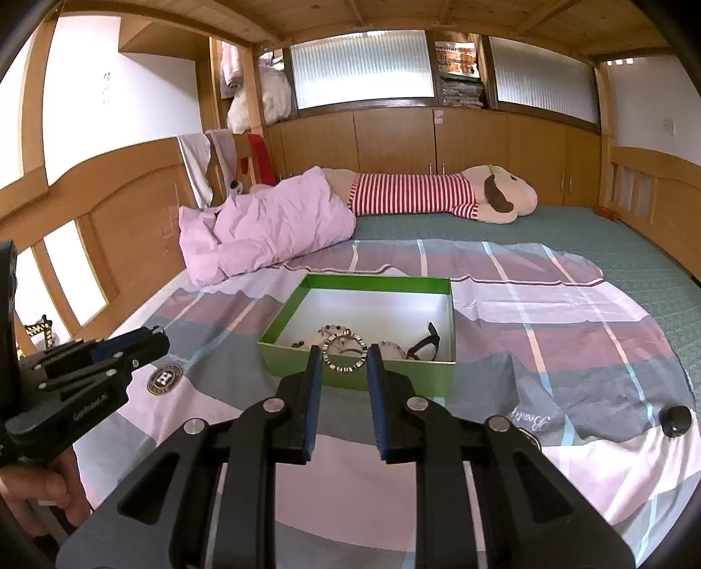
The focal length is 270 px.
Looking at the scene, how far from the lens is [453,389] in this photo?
33.3 centimetres

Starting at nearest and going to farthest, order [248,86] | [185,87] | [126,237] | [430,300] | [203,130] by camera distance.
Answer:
[430,300]
[126,237]
[248,86]
[185,87]
[203,130]

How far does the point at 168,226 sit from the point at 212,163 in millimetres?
323

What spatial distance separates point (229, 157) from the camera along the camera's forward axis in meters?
0.906

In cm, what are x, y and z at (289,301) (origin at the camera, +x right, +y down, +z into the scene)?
(-9.9, 2.9, 45.9)

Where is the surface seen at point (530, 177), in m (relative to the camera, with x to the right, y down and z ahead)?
(0.934, -0.549, 1.055)

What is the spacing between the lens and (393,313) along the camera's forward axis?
49.3cm

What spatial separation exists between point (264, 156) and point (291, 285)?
863mm

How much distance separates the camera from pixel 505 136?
39.08 inches

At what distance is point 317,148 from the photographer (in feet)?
3.956

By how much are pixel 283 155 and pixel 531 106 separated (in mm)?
1336

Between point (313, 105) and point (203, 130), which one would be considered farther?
point (203, 130)

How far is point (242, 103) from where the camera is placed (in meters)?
1.082

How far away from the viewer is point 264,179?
1194mm

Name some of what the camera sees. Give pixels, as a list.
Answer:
- studded silver ring bracelet (343, 367)

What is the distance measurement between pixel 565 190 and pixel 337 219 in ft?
4.158

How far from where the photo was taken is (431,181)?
1.024 m

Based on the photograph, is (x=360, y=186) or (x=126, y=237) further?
(x=360, y=186)
